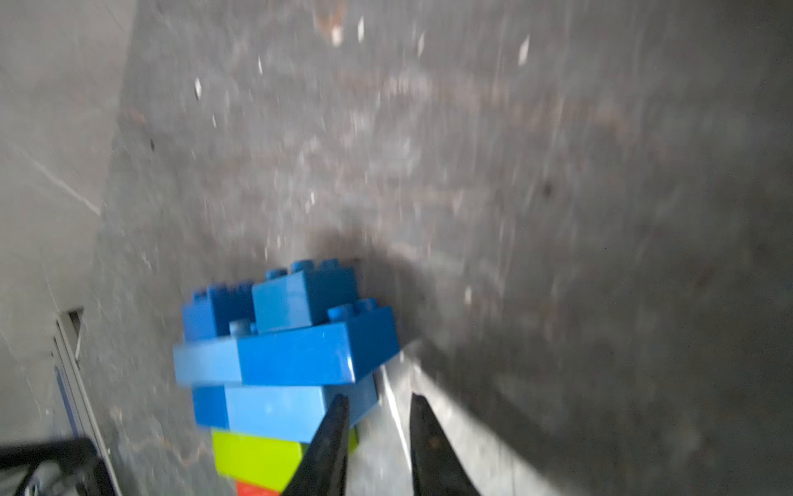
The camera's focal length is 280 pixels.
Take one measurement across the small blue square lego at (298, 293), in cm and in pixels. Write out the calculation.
True size ≈ 4.2 cm
Edges: (253, 301), (356, 285)
Size in pixels = sqrt((356 - 253)^2 + (301 - 285)^2) = 104 px
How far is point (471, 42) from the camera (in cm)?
9.9
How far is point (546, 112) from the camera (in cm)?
8.8
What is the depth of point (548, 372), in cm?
8.9
